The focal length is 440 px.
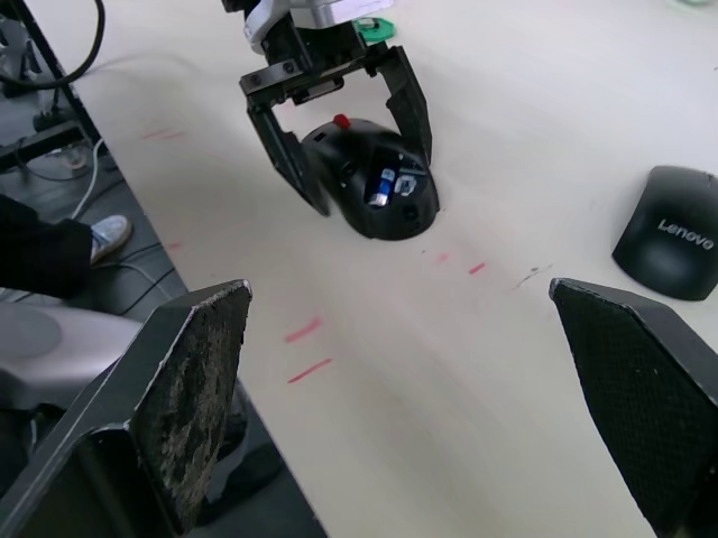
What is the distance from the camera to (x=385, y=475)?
0.575 feet

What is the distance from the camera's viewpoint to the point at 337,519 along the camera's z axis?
0.167 metres

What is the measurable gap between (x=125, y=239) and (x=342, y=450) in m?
1.298

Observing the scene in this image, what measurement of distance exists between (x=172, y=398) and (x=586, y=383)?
3.06 inches

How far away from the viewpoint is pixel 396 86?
268mm

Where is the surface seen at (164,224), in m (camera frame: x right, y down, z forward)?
(-0.120, -0.023, 0.265)

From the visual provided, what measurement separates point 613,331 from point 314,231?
19.9 cm

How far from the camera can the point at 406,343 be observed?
21.3cm

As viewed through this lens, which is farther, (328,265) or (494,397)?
(328,265)

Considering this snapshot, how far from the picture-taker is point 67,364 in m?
0.367

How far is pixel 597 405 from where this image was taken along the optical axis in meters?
0.084

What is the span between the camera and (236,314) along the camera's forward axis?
0.094 metres

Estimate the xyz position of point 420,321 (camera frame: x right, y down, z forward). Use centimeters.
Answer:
(2.9, 2.9, 22.1)

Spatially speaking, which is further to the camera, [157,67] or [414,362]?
[157,67]

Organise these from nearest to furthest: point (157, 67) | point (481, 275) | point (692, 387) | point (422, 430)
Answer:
point (692, 387), point (422, 430), point (481, 275), point (157, 67)

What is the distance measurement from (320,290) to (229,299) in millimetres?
145

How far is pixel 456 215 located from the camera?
0.876ft
